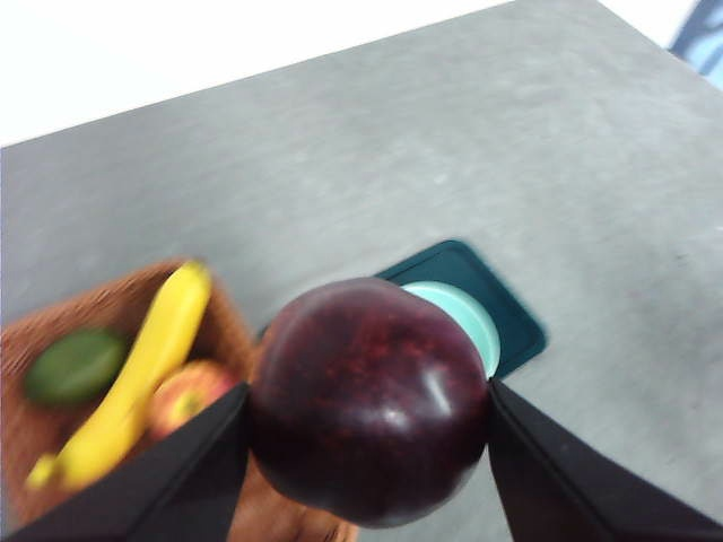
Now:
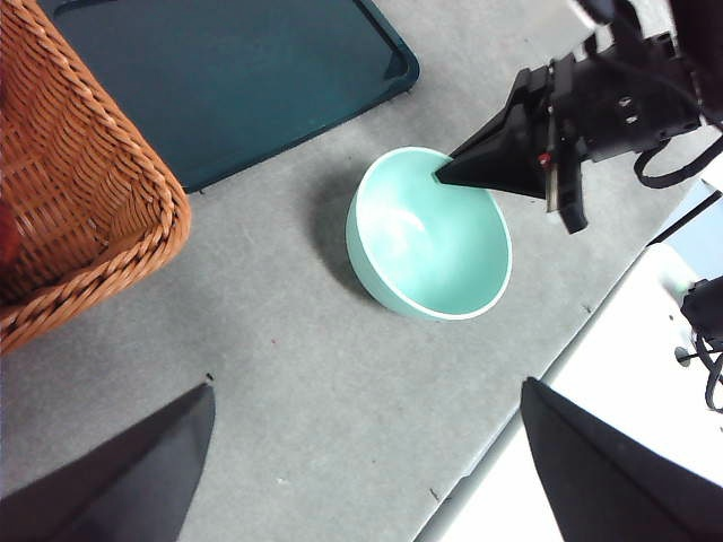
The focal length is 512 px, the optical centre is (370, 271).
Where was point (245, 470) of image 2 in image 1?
out of view
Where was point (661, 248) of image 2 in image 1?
out of view
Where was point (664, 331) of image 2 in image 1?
out of view
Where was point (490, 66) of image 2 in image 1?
[617, 319]
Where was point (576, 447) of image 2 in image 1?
on the gripper
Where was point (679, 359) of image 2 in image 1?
out of view
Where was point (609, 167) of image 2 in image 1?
out of view
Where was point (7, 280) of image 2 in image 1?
out of view
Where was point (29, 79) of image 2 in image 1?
hidden
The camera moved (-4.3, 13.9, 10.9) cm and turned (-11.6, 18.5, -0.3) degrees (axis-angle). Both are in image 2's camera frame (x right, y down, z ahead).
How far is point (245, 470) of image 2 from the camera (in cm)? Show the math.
Same point in image 1: out of view, so can't triangulate
Estimated depth ≈ 28.9 cm
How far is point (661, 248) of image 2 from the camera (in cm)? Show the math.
Same point in image 1: out of view, so can't triangulate
Estimated depth ≈ 52.2 cm
